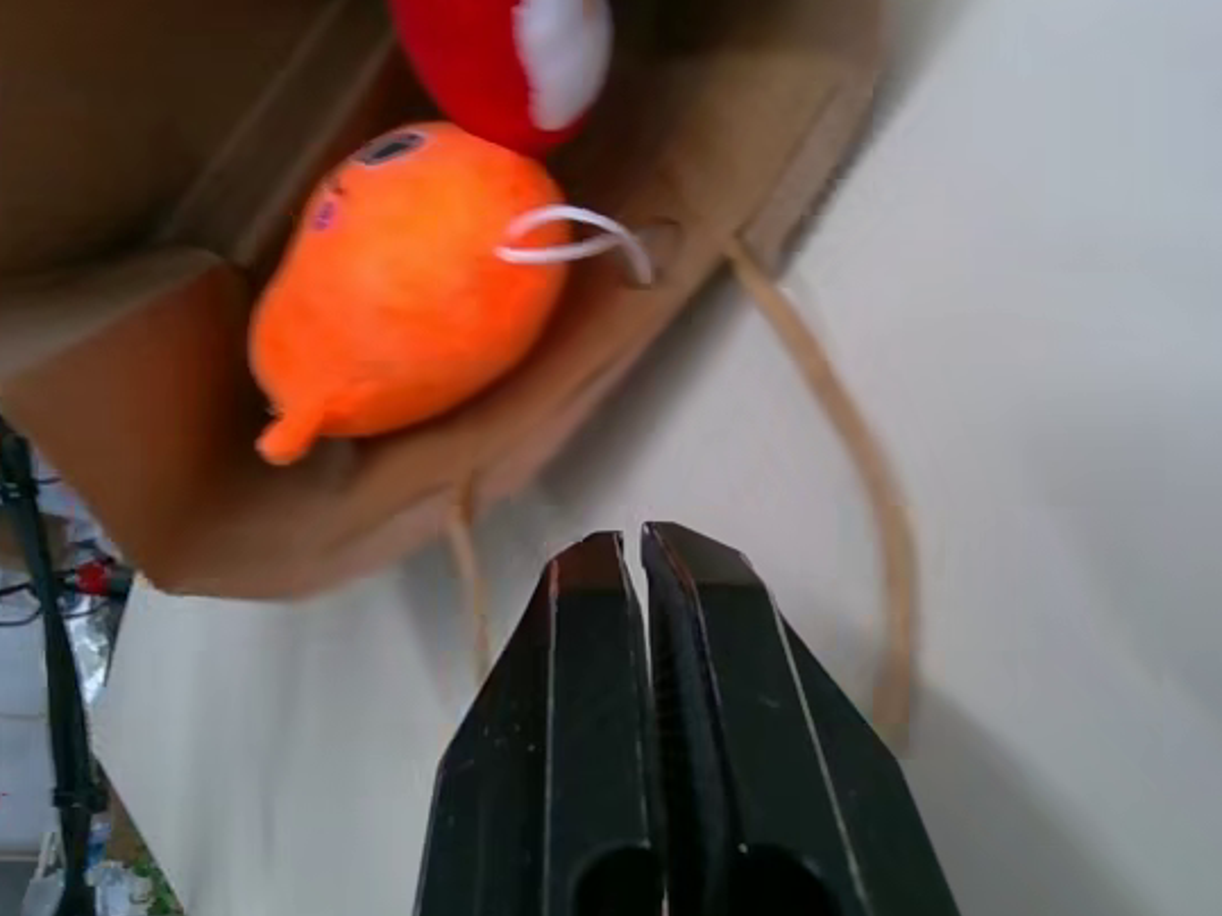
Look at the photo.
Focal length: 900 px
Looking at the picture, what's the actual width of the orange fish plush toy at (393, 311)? 0.052m
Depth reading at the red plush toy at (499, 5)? 0.150m
